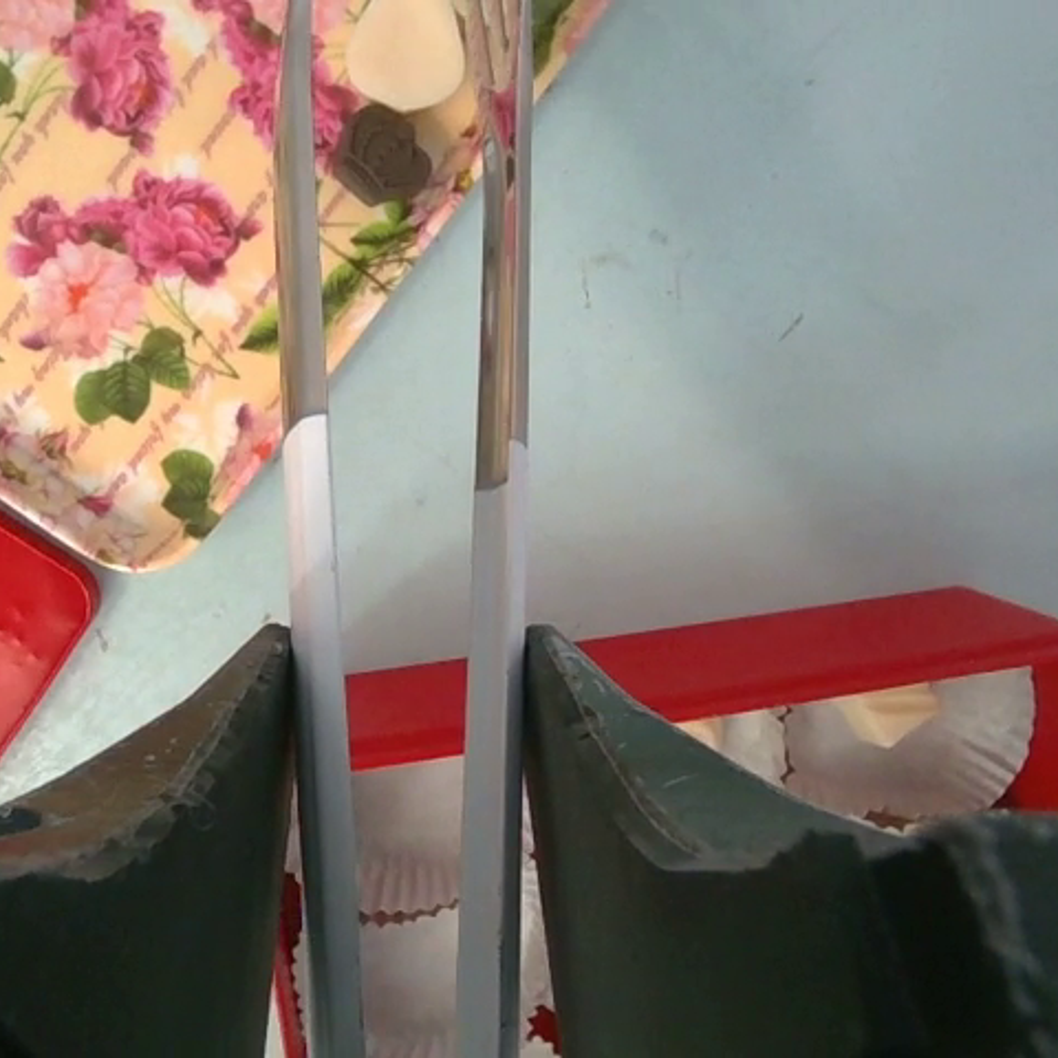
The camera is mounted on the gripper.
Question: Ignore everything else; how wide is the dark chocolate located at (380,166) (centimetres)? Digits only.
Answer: 2.6

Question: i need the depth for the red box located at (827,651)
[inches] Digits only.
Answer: 10.5

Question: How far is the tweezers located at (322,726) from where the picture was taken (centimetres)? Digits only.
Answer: 13.3

